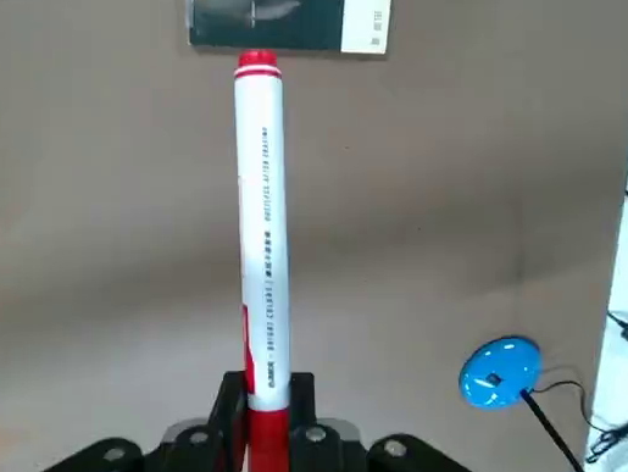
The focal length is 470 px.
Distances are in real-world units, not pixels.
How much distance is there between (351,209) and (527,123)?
0.811 ft

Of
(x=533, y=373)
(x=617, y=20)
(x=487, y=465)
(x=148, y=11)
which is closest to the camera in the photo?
(x=148, y=11)

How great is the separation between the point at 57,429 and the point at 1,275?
0.839 feet

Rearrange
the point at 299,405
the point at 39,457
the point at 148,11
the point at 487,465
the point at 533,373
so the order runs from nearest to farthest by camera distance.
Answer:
1. the point at 299,405
2. the point at 148,11
3. the point at 39,457
4. the point at 533,373
5. the point at 487,465

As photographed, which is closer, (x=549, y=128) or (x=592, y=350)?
(x=549, y=128)

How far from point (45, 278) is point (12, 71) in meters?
0.242

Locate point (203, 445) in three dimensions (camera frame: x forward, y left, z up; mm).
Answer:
(105, 25, -47)

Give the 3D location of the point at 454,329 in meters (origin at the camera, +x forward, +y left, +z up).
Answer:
(0.726, -0.212, -0.142)

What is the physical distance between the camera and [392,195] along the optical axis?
0.608 m

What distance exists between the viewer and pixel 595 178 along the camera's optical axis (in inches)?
25.97

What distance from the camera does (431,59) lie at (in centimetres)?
54.3

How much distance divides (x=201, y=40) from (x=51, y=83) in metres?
0.162

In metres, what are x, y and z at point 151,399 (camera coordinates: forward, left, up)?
(0.671, 0.233, -0.234)

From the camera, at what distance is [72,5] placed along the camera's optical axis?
0.449 m

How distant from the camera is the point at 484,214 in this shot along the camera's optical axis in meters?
0.648

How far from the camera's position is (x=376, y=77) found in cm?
54.0

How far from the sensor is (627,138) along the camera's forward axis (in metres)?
0.642

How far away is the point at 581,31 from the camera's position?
1.852 feet

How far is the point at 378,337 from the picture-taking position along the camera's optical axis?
70.3cm

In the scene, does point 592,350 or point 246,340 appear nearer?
point 246,340

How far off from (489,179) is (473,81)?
133 millimetres

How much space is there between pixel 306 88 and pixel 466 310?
16.06 inches

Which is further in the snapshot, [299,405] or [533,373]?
[533,373]
